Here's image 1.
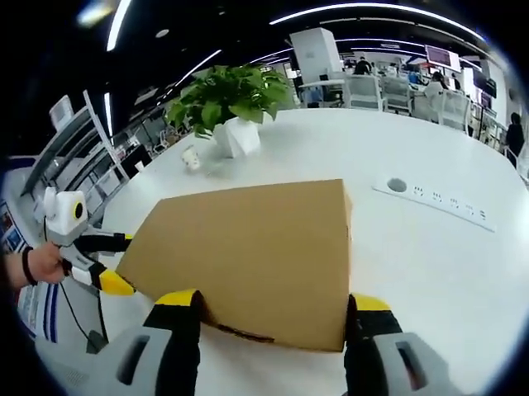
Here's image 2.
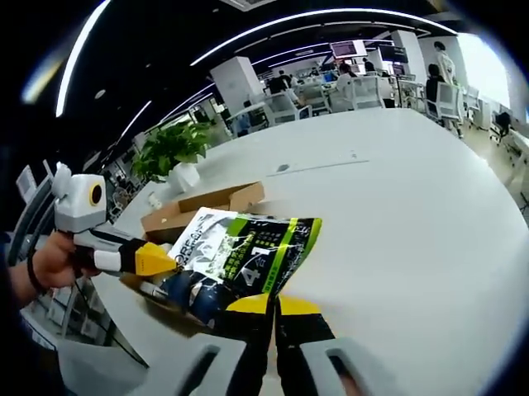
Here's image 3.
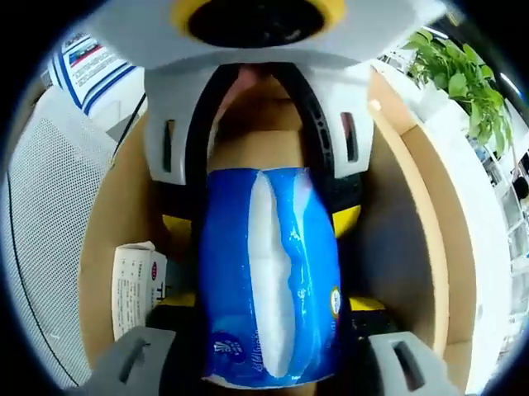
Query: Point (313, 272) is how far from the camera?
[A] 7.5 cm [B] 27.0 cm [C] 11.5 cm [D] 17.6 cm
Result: [A] 7.5 cm
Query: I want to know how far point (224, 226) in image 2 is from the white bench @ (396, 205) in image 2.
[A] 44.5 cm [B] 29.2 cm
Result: [B] 29.2 cm
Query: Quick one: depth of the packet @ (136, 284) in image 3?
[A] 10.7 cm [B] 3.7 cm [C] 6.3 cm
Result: [C] 6.3 cm
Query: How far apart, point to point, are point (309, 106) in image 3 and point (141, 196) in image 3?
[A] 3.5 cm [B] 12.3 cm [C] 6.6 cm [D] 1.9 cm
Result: [B] 12.3 cm
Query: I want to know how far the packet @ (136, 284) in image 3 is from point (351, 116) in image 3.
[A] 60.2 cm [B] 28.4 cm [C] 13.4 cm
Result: [C] 13.4 cm
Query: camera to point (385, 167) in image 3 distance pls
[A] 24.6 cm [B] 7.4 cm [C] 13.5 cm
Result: [B] 7.4 cm
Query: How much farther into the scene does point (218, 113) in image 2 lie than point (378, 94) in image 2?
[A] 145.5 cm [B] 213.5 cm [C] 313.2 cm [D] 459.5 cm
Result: [C] 313.2 cm
